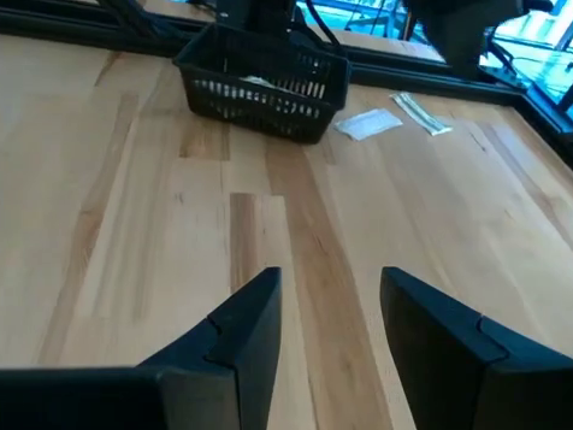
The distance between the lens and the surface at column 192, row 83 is 14.0 inches.
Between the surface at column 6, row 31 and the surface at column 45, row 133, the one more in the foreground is the surface at column 45, row 133.
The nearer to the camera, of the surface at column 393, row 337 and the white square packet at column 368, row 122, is the surface at column 393, row 337.
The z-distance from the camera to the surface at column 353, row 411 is 8.4 inches.
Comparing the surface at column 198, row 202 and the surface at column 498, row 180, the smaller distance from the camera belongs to the surface at column 198, row 202.
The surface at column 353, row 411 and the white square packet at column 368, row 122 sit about 12.4 inches from each other.
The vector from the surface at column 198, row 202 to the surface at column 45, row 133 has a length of 5.7 inches.
